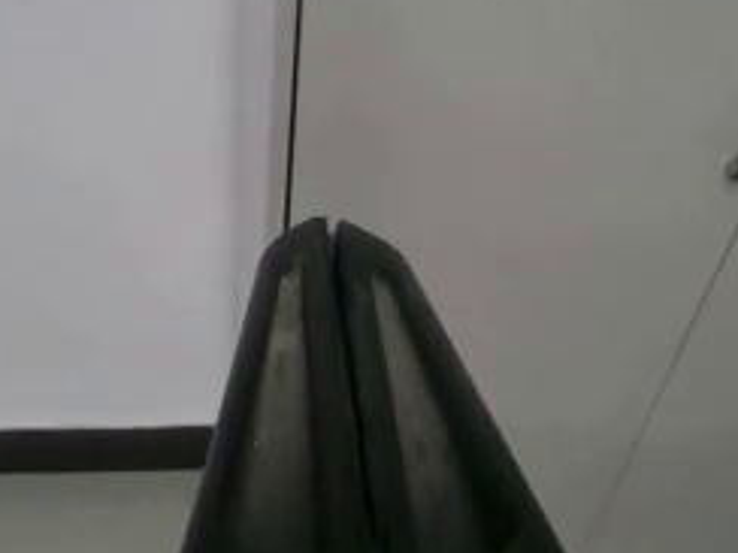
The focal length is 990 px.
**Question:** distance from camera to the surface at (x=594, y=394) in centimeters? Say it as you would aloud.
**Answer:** Forty-nine centimetres.

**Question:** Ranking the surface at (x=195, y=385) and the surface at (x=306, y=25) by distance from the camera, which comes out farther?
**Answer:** The surface at (x=195, y=385).

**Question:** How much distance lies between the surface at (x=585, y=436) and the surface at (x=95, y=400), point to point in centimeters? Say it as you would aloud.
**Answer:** Forty centimetres.

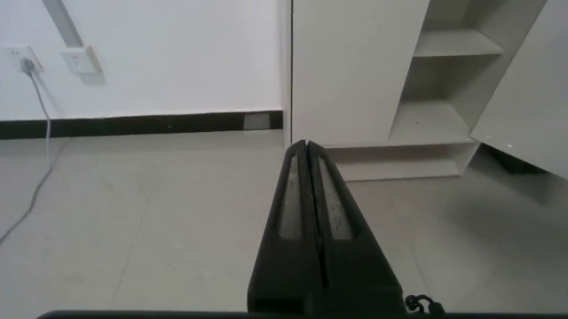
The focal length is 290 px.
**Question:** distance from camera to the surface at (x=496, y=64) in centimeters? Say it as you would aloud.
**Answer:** Fifty centimetres.

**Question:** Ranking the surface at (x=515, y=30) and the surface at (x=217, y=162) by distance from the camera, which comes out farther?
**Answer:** The surface at (x=217, y=162).

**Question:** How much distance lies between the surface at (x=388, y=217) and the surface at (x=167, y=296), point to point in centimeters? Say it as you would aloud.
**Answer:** Forty-three centimetres.

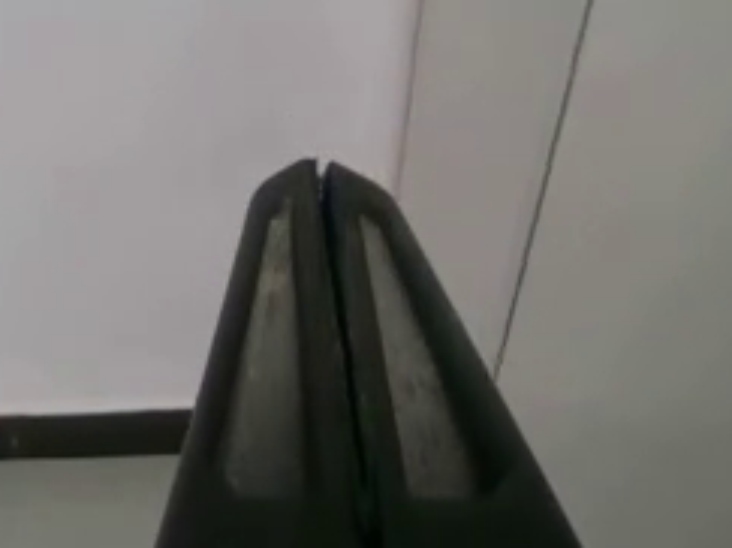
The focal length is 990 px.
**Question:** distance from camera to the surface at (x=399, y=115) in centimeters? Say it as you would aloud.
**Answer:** Sixty-four centimetres.

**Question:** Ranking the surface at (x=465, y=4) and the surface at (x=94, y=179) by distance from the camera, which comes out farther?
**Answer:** The surface at (x=94, y=179).

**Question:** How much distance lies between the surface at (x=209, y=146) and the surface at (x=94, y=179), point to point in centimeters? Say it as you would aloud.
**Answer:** Eight centimetres.

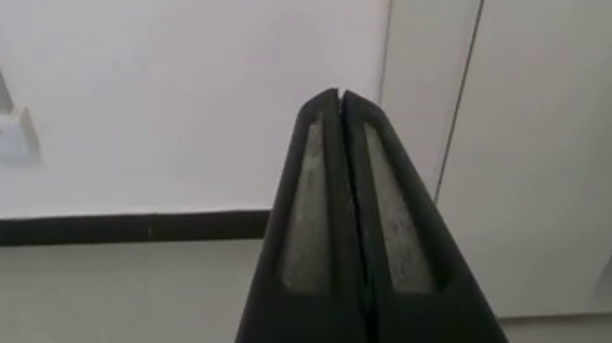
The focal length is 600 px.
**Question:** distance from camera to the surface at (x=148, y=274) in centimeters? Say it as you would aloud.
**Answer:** Seventy-nine centimetres.

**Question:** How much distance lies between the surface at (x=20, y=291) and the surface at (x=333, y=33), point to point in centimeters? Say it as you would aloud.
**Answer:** Fifty-two centimetres.

